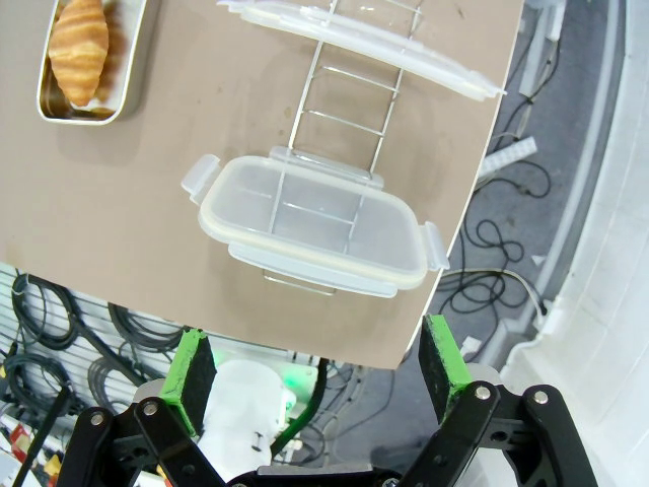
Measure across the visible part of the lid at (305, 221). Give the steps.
True size ≈ 21.0 cm
Opposite edges: (207, 192), (448, 265)
Size in pixels = √((448 - 207)² + (265 - 192)²) = 252 px
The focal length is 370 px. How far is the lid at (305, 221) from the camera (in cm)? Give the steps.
Distance from the camera = focal length × true size / size in pixels = 370 × 21.0 / 252 = 30.8 cm
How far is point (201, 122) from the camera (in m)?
0.370
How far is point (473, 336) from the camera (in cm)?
152.8
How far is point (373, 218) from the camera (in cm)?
32.3
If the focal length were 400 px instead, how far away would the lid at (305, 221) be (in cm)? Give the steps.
Distance from the camera = focal length × true size / size in pixels = 400 × 21.0 / 252 = 33.3 cm
